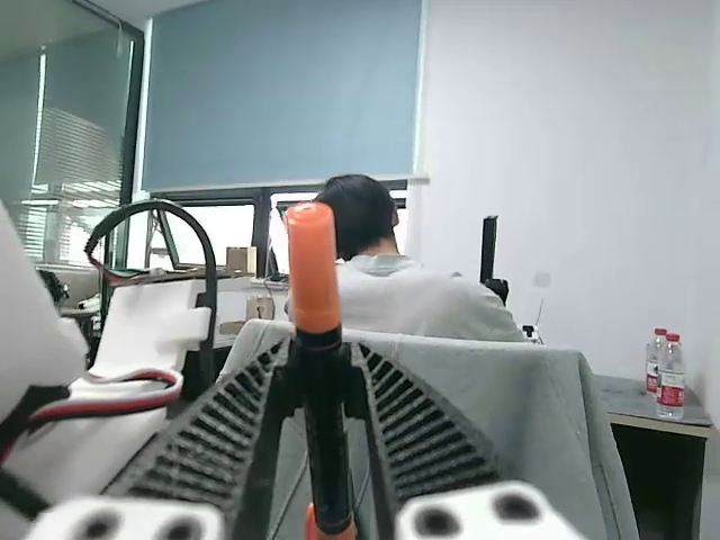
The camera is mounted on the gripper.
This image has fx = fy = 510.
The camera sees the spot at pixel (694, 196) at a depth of 1.60 m.
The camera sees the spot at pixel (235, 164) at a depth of 2.54 m.
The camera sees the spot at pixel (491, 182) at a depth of 1.93 m.
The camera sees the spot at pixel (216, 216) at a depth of 2.66 m.
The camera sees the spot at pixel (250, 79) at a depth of 2.52 m.
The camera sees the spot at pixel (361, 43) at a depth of 2.23 m.
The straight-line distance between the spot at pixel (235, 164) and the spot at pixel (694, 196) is 1.92 m.
